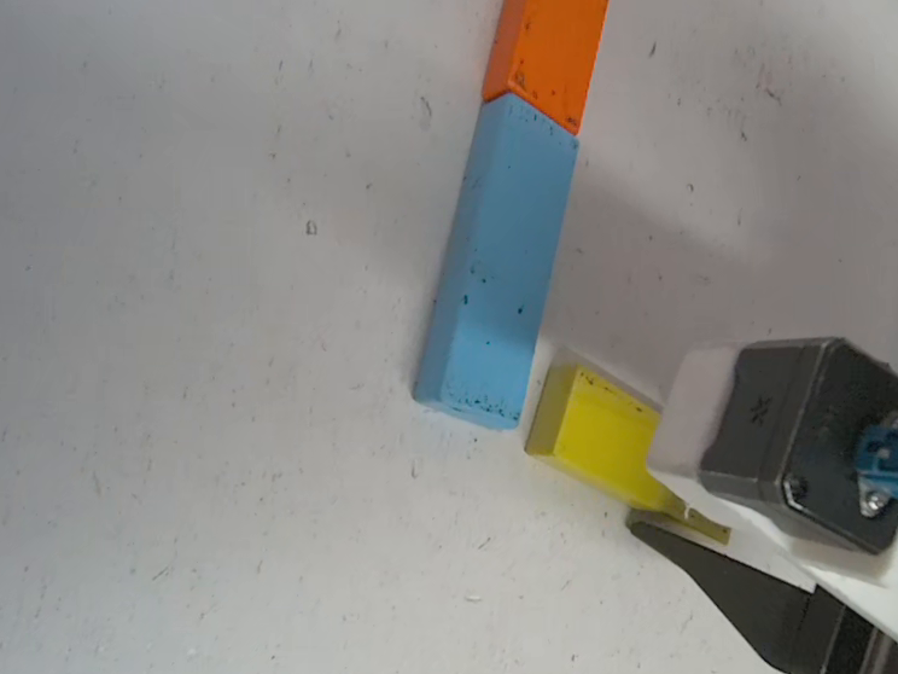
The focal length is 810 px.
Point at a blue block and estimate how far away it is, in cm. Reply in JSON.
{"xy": [519, 163], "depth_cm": 23.6}
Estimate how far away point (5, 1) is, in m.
0.170
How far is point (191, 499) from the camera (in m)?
0.195
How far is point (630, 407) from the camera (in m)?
0.268
